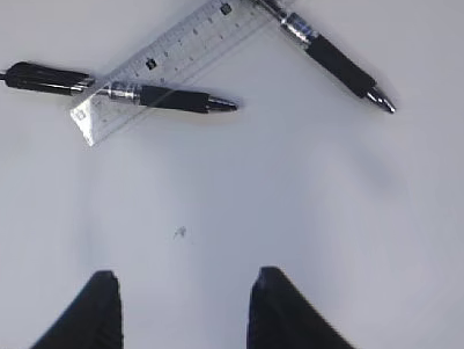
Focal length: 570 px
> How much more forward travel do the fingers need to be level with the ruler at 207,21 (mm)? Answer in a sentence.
In the gripper's forward direction, the gap from the tips to the ruler at 207,21 measures 208 mm.
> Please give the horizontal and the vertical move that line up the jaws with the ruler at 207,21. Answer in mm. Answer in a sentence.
Getting the TCP in line with the ruler at 207,21 takes 18 mm right and 19 mm up.
